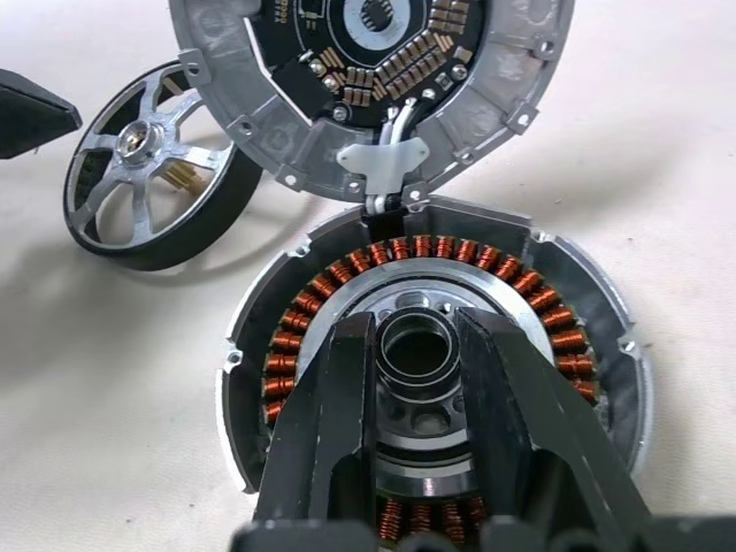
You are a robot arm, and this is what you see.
[request] Report the depth value at the motor housing near (551,311).
[reply] The depth is 0.107 m.
[request] How much depth separates point (275,37) from point (188,230)?
[reply] 0.055 m, approximately.
[request] For this image, is point (390,491) less than 0.2 m away from the camera?
[reply] yep
[request] Based on this photo, what's the distance between point (47,457) and point (275,37)?
[reply] Approximately 0.133 m.
[request] Which is the more distant of point (98,251) and point (407,44)?
[reply] Point (98,251) is the farther one.
[request] Which one's further back, point (47,457) or point (691,173)?
[reply] That would be point (691,173).
